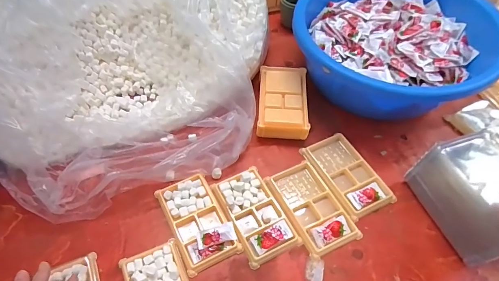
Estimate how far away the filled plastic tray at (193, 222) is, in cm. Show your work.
Endpoints: (180, 180), (216, 263)
Real size ≈ 12.8 cm
Size in the image = sqrt((216 - 180)^2 + (263 - 180)^2) = 90 px
Focal length ≈ 300 px
Distance = focal length * real size / size in the image = 300 * 12.8 / 90 = 42.7 cm
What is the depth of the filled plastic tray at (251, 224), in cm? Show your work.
Endpoints: (237, 174), (277, 255)
Real size ≈ 13.1 cm
Size in the image = sqrt((277 - 237)^2 + (255 - 174)^2) = 90 px
Distance = focal length * real size / size in the image = 300 * 13.1 / 90 = 43.7 cm
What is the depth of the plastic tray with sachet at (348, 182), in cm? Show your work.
Endpoints: (320, 140), (376, 210)
Real size ≈ 13.8 cm
Size in the image = sqrt((376 - 320)^2 + (210 - 140)^2) = 90 px
Distance = focal length * real size / size in the image = 300 * 13.8 / 90 = 46.0 cm
